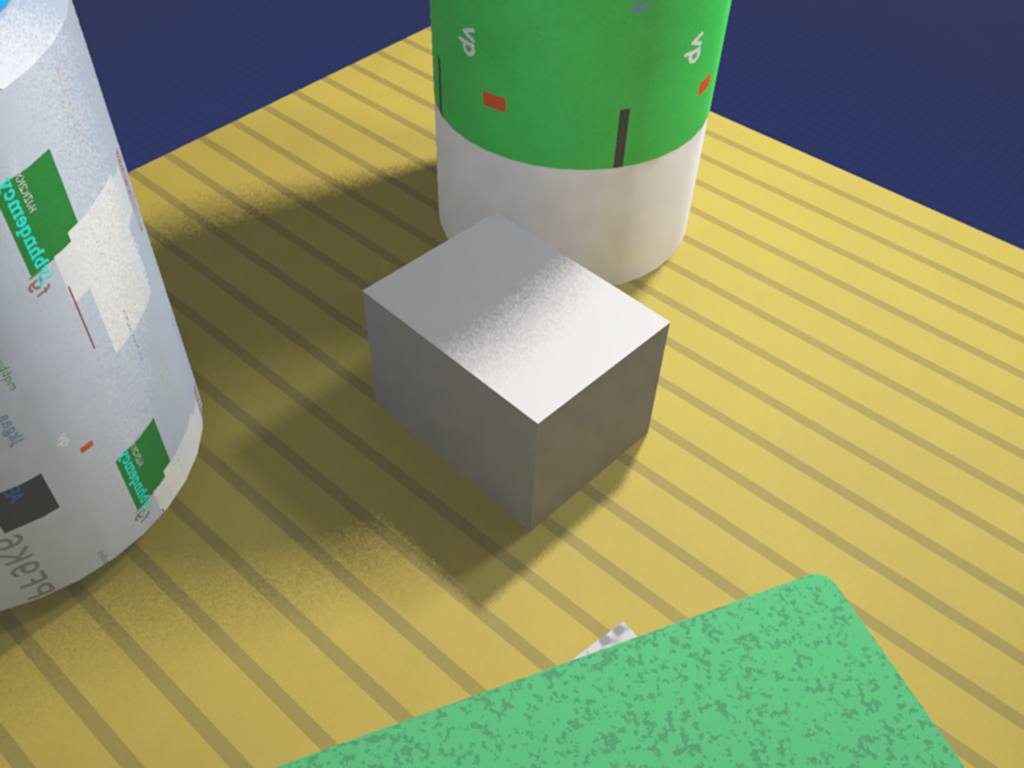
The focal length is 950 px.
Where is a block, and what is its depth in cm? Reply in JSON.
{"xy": [514, 364], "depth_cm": 19.5}
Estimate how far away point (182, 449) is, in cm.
20.8
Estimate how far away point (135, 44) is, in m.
1.795
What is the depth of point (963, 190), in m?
1.537
